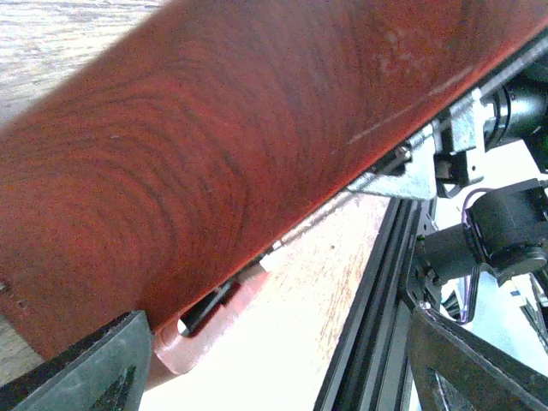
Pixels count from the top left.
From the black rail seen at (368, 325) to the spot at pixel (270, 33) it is 28.2 cm.
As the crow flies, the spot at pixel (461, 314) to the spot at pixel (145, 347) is 45.3 cm.
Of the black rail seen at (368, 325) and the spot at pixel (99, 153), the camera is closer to the spot at pixel (99, 153).
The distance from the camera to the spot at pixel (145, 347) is 9.1 cm.
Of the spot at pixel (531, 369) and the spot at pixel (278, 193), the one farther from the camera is the spot at pixel (278, 193).
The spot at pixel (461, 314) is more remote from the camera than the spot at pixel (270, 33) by 35.6 cm.
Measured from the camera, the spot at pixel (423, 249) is 42.3 cm away.
